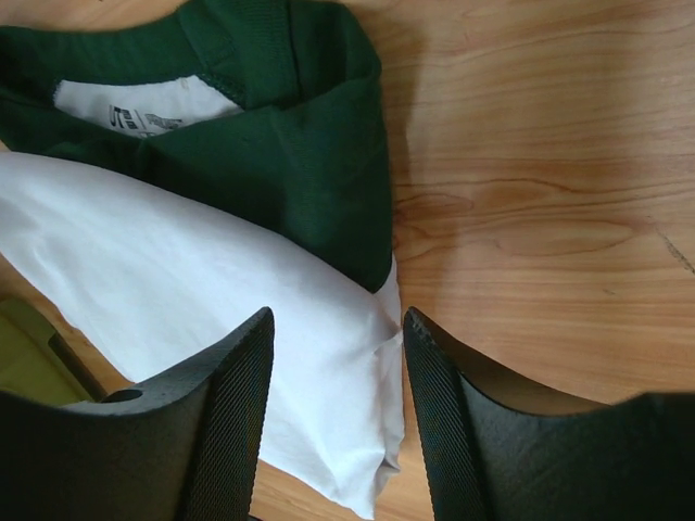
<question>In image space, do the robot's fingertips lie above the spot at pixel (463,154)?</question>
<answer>no</answer>
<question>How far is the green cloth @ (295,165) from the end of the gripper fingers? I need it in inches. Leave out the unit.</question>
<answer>2.2</answer>
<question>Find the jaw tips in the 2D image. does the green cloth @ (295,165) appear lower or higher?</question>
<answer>higher</answer>
